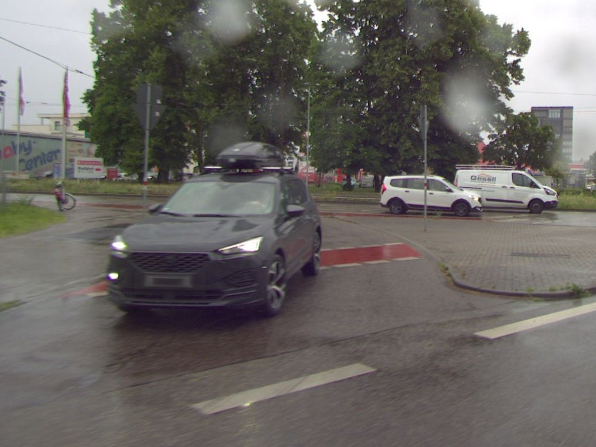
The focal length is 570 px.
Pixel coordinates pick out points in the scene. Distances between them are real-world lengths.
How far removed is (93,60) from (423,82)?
36105 mm

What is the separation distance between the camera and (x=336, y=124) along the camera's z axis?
157 feet

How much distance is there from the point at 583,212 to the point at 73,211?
70.3ft

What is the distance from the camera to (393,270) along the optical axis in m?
9.56

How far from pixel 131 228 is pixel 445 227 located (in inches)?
518

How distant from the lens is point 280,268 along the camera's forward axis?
23.0ft

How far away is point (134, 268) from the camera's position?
6.27m

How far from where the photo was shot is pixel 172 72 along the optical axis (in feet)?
195

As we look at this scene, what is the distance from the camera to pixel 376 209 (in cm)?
2586

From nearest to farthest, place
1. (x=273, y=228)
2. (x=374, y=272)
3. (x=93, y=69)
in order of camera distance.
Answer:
(x=273, y=228)
(x=374, y=272)
(x=93, y=69)

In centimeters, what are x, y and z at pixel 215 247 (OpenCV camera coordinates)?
(-83, 23, 615)

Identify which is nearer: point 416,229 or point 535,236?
point 535,236

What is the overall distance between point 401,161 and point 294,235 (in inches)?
1644

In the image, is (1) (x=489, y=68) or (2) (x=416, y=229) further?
(1) (x=489, y=68)

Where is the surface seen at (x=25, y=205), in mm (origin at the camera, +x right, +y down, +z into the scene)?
(-9832, -688, 22719)

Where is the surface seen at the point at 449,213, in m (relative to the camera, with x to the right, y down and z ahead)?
(6.51, -0.38, 23.89)

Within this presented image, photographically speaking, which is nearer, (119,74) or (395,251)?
(395,251)

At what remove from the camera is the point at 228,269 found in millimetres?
6096

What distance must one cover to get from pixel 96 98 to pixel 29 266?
55696 mm

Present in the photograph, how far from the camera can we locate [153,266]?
250 inches

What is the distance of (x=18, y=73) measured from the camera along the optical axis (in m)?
66.1

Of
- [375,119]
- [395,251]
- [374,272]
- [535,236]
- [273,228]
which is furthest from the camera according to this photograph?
[375,119]

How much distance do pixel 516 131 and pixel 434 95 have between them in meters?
14.9
